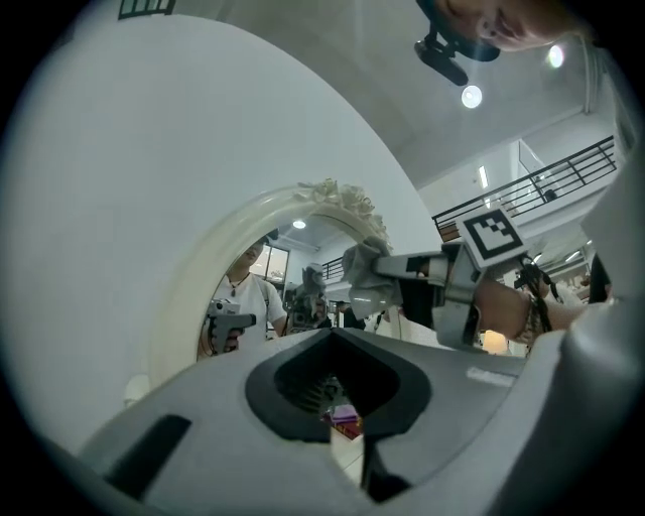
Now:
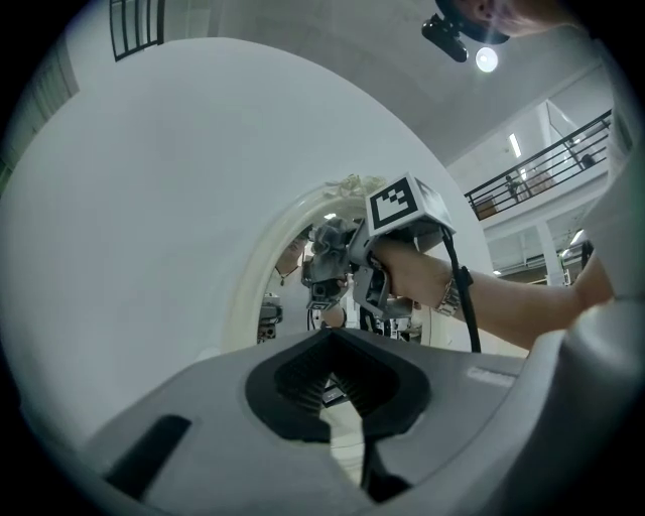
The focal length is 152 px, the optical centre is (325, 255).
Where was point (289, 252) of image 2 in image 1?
[245, 259]
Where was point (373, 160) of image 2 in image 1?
[352, 170]
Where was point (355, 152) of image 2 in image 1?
[334, 158]
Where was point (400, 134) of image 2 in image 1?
[380, 151]
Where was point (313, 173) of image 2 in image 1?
[285, 170]
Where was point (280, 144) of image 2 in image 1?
[253, 133]
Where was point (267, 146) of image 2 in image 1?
[237, 132]
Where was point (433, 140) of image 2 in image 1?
[407, 164]
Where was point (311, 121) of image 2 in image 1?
[294, 118]
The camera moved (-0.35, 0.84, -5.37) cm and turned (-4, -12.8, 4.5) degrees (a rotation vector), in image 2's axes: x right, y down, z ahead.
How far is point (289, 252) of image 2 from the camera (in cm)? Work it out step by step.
Match in image 1: (245, 259)
Lens distortion: small
With the camera's turn undone = (245, 259) rotated by (4, 12.8, -4.5) degrees = (285, 253)
Shift in x = 285 - 289 = -4 px, too small to triangulate
Estimated depth ~ 28.6 cm
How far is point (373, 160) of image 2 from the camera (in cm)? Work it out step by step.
Match in image 1: (352, 170)
Lens distortion: too large to triangulate
Estimated depth ~ 44.4 cm
